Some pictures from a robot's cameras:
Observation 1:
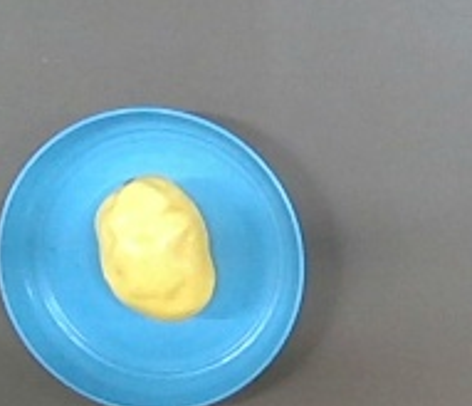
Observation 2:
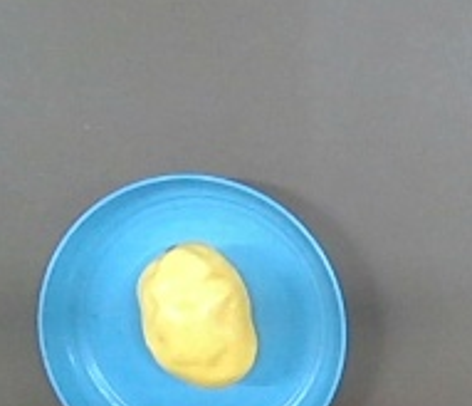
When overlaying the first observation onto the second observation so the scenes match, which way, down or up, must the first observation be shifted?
Down.
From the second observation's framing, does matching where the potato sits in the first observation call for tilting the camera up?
No.
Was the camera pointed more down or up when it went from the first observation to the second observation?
Up.
